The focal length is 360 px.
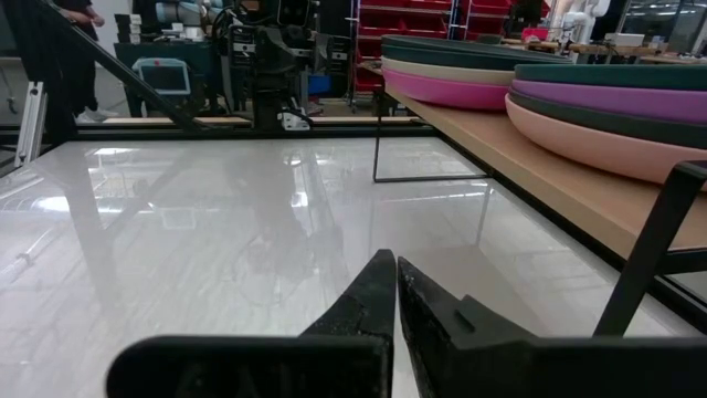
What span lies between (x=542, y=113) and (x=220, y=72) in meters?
2.66

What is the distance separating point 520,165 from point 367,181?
1.131 ft

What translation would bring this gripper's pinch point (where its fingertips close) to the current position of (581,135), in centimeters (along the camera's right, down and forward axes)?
(10.4, -5.2, 7.0)

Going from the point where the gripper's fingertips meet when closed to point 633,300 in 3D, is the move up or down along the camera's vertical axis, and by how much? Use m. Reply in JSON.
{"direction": "down", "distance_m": 0.020}

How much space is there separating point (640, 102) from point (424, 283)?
0.15 m

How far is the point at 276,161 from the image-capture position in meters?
0.58

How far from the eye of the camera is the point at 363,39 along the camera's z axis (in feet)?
13.69

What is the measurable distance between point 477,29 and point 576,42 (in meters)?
1.59

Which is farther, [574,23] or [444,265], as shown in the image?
[574,23]

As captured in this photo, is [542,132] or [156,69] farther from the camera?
[156,69]

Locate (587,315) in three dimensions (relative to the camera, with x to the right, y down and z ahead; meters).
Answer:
(0.206, 0.102, 0.314)

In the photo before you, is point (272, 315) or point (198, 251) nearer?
point (272, 315)

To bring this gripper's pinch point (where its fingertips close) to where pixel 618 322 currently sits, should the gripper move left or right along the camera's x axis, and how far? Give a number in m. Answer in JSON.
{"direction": "right", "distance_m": 0.097}

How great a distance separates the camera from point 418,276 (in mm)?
86

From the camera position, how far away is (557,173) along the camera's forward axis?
18.9 centimetres

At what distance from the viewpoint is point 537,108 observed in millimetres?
201

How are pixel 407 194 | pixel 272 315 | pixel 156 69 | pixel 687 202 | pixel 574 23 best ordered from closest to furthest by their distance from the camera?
pixel 687 202
pixel 272 315
pixel 407 194
pixel 156 69
pixel 574 23

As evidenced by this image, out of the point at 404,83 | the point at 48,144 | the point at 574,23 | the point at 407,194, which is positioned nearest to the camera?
the point at 404,83

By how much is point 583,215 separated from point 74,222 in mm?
482

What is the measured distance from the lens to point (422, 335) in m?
0.07

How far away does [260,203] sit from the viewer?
45.9 centimetres

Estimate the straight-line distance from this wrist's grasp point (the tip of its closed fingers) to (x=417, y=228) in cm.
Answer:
32.5

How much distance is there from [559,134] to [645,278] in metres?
0.09

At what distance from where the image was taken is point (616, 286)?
143 millimetres

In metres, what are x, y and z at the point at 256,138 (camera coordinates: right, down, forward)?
(-0.188, -0.119, 0.684)

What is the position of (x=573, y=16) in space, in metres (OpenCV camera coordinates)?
(1.765, -1.487, 2.848)

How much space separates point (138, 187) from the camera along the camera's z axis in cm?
48.1
